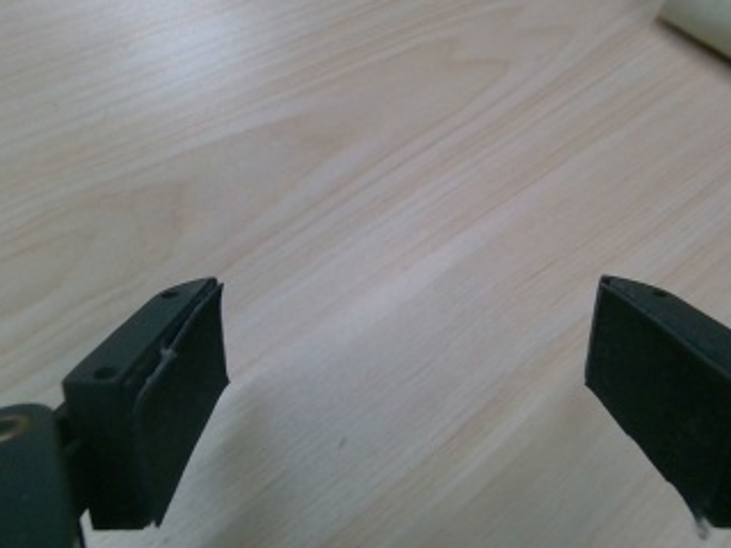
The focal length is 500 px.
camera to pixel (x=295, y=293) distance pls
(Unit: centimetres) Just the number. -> 14.4
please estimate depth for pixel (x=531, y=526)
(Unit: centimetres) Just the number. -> 12.2
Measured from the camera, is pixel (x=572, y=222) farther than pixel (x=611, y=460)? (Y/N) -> Y
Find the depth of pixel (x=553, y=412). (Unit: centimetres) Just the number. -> 13.8
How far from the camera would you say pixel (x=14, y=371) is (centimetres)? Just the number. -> 12.6
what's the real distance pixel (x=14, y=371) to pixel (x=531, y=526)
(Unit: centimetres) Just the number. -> 13.7
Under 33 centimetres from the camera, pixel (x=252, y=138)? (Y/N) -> Y
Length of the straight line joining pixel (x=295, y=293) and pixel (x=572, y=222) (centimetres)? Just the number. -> 9.4
